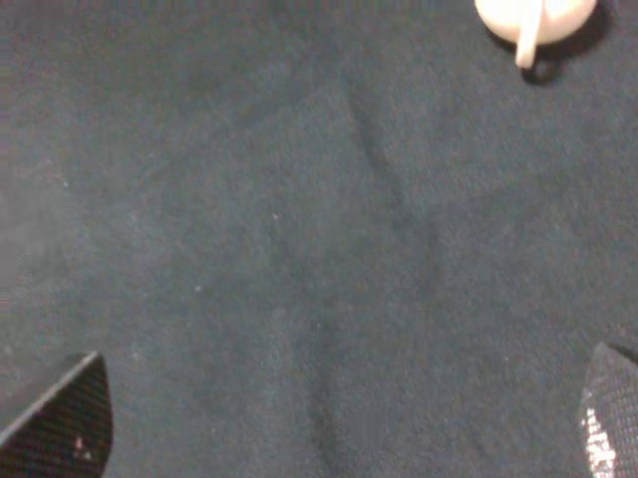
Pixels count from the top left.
Subtracting the depth of the spot at pixel (542, 284) from that of the spot at pixel (149, 77) gives 13 centimetres.
The cream cup located at (533, 15) sits 43 centimetres from the camera.
Taking depth into account, the spot at pixel (407, 101) and the cream cup located at (533, 15) are 10 centimetres apart.
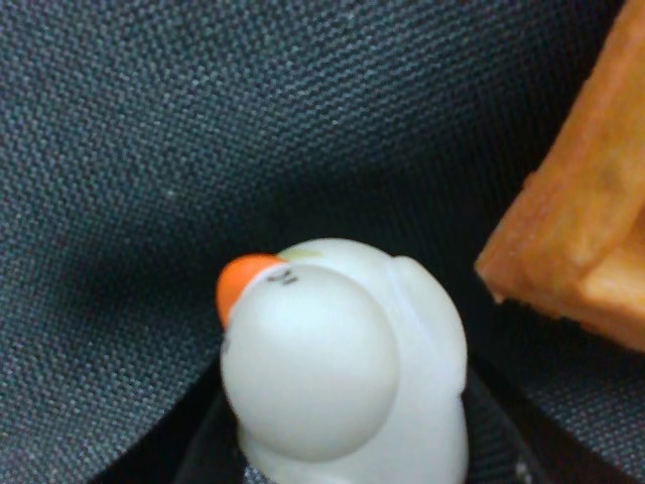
The waffle located at (585, 232) sits 9 centimetres from the camera.
Taking depth into account, the spot at pixel (424, 92) and the waffle located at (585, 232) are 4 centimetres apart.
